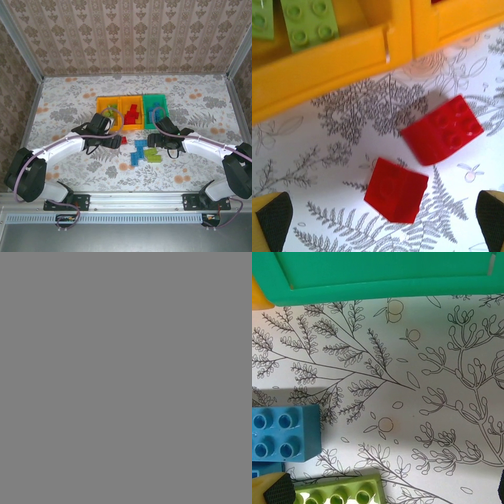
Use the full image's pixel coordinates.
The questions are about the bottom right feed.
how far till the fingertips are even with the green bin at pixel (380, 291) 0.046 metres
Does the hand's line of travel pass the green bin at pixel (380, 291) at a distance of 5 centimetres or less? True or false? false
